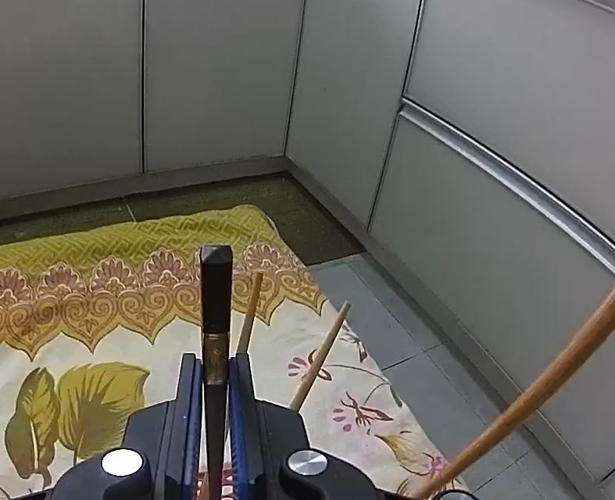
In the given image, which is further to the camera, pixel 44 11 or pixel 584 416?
pixel 44 11

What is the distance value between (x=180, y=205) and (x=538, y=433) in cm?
97.7

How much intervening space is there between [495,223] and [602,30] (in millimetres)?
374

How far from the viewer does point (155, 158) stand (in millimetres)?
1137

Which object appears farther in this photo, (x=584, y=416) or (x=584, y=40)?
(x=584, y=416)

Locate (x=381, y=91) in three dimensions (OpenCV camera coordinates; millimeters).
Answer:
(162, -325, 957)

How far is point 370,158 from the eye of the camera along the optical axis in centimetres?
103.7

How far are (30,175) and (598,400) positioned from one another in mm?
1219

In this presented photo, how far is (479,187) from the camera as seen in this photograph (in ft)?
2.623

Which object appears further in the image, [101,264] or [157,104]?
[157,104]

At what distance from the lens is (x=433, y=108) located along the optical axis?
847mm

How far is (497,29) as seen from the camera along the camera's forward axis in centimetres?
67.9

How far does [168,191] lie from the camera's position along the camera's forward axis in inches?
48.43

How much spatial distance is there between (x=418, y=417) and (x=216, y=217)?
19.97 inches

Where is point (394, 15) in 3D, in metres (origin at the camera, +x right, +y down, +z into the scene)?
(0.186, -0.456, 0.862)

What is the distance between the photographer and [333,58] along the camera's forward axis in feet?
3.467

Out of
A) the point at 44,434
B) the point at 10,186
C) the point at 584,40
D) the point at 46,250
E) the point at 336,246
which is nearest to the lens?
the point at 44,434

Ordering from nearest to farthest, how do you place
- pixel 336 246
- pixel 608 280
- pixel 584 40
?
pixel 584 40, pixel 608 280, pixel 336 246

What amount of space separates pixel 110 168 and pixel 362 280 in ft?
2.140

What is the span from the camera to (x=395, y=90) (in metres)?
0.918

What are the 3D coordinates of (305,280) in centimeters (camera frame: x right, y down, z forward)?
(-0.2, 3.5, 56.4)

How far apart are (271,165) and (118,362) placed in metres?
0.998

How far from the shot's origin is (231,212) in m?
0.651
